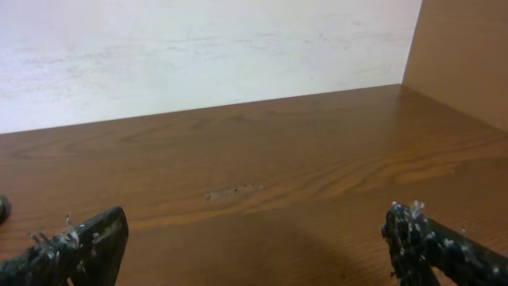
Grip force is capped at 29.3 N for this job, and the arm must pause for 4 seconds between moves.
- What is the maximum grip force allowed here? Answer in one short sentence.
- The maximum grip force is 29.3 N.
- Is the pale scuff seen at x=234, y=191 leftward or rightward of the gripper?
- That's left.
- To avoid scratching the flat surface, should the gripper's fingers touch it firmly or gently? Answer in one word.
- Gently
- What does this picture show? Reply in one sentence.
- A mostly bare brown wood-grain surface with a few small marks sits in front of a white wall, with two dark gripper fingers at the bottom corners and part of a dark object at the left edge.
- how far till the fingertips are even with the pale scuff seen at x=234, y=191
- Still 8.9 in.
